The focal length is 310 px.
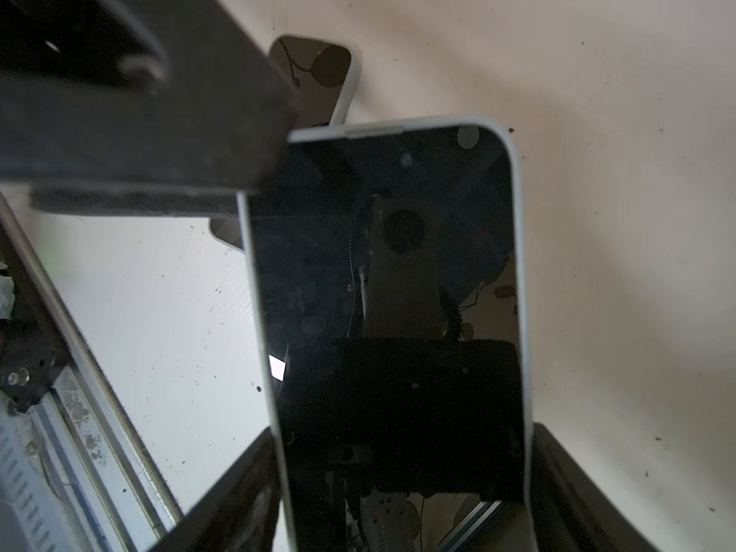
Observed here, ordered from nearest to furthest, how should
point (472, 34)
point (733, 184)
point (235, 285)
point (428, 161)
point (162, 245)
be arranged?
point (428, 161) → point (733, 184) → point (472, 34) → point (235, 285) → point (162, 245)

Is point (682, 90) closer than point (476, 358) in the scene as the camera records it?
No

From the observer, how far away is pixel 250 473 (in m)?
0.076

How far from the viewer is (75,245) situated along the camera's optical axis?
12.08 inches

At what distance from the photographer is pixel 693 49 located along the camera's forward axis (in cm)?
14.2

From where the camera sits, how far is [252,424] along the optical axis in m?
0.223

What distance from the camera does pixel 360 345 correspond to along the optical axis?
0.087 metres

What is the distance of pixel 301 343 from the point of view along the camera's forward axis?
8.9 cm

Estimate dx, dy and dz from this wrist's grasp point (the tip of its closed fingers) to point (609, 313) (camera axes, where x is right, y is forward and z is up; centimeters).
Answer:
(11.6, 5.4, 3.0)

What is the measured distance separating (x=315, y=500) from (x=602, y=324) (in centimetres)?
15.3

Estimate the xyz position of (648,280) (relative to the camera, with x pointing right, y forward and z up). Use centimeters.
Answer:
(14.4, 14.3, -0.2)

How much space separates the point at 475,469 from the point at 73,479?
0.334 m

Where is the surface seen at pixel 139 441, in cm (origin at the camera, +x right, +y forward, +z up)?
(-17.1, 25.9, -11.7)

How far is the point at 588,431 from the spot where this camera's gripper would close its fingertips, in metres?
0.119

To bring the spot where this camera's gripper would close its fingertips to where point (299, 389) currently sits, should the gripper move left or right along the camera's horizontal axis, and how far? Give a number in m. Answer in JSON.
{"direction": "left", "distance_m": 0.029}

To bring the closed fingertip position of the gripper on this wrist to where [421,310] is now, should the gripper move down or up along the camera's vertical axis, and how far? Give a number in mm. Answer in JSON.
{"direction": "up", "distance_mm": 40}

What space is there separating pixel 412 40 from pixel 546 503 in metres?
0.242

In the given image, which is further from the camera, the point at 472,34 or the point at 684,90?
the point at 472,34

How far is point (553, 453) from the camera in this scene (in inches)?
3.10

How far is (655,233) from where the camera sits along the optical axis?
0.143 meters

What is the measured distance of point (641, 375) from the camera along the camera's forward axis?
141 mm

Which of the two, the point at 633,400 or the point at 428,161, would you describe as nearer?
the point at 428,161

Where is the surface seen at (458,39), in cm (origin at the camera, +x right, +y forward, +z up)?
(5.9, 19.1, 14.3)

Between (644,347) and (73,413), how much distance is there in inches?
16.06

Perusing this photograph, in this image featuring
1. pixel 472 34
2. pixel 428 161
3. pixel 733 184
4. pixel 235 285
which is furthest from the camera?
pixel 235 285

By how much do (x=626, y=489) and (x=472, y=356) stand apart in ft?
0.452

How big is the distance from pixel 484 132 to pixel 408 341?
0.055 metres
